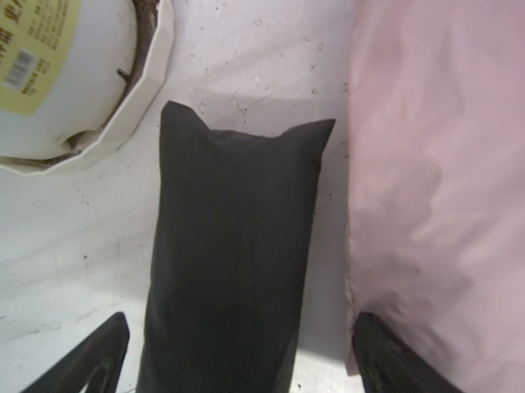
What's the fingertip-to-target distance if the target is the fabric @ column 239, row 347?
0.3 inches

